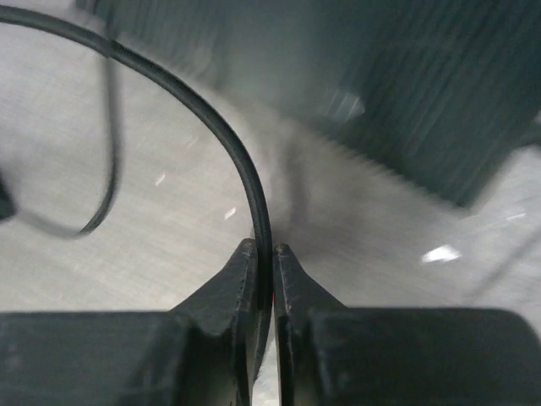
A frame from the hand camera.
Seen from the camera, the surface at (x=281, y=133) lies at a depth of 5.4 in.
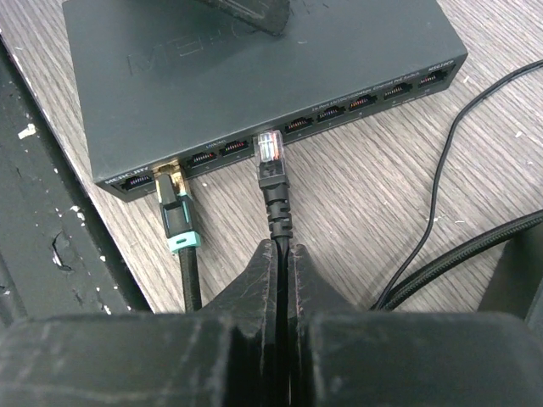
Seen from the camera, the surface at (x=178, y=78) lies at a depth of 6.0 in.
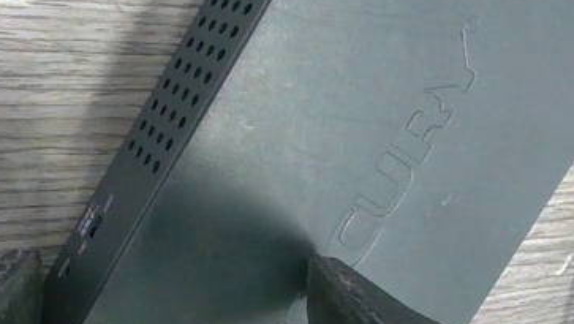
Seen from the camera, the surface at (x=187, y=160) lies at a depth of 4.9 in.
